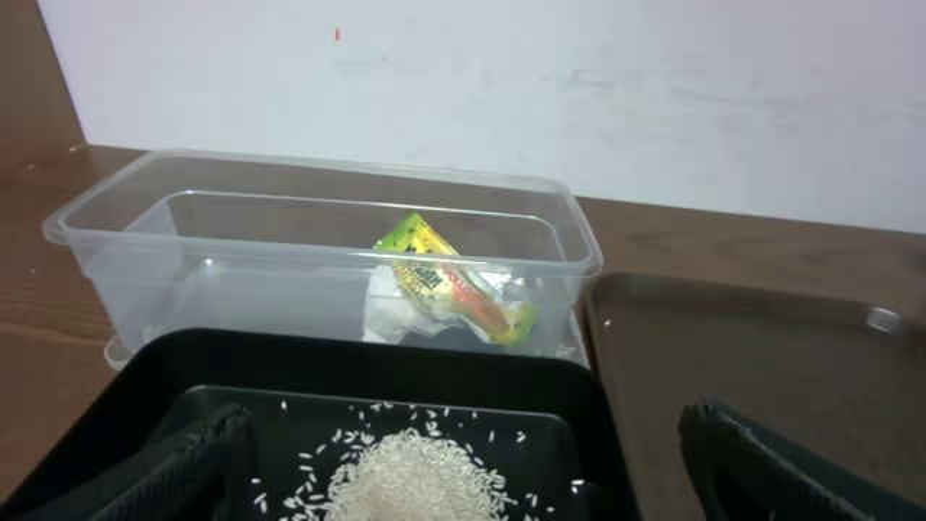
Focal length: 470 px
[request] How far is the black tray seen at (290, 361) from where the fingertips are?
[reply] 227 millimetres
[request] Are you pointing at the yellow-green wrapper seen at (450, 290) closely enough that the miss is under 30 millimetres?
[reply] no
[request] what depth is the yellow-green wrapper seen at (450, 290) at
[reply] 283 millimetres
